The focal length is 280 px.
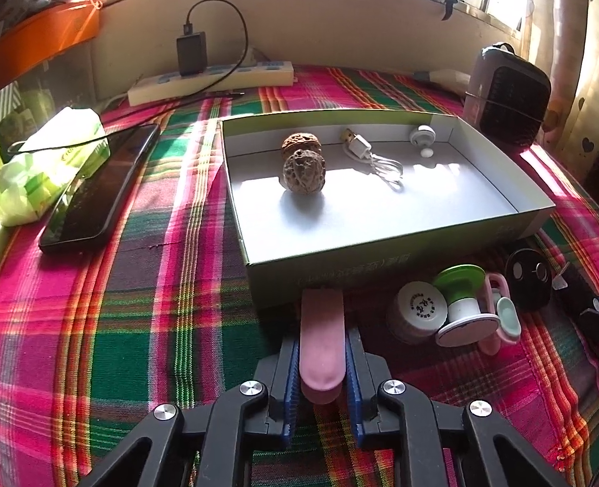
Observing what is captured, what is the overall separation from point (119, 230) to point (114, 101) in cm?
37.4

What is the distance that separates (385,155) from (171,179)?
185mm

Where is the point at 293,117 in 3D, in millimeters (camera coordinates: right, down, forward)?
(-6, -103, 218)

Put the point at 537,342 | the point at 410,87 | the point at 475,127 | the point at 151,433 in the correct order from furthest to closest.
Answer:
1. the point at 410,87
2. the point at 475,127
3. the point at 537,342
4. the point at 151,433

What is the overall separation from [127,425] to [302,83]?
45.3 centimetres

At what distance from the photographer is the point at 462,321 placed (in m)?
0.10

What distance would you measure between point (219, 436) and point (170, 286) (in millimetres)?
105

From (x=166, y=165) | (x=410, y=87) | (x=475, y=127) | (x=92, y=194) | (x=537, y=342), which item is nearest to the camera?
(x=537, y=342)

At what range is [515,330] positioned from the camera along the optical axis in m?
0.11

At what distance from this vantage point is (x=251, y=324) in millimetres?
134

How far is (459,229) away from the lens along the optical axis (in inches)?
5.30

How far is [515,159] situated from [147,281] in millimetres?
427

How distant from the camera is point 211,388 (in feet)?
0.36

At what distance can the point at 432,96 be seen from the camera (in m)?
0.42

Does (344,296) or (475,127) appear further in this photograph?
(475,127)

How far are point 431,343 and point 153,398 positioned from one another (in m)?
0.14

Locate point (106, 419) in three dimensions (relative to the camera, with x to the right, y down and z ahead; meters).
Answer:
(-0.096, 0.082, 0.093)

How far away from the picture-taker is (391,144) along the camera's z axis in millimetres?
252

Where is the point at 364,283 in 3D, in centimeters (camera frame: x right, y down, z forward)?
(3.5, 2.1, 14.6)

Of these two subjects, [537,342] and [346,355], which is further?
[537,342]

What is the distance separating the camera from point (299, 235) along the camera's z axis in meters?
0.17

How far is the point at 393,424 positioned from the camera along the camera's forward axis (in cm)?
6.4

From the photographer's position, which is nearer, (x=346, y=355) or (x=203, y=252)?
(x=346, y=355)
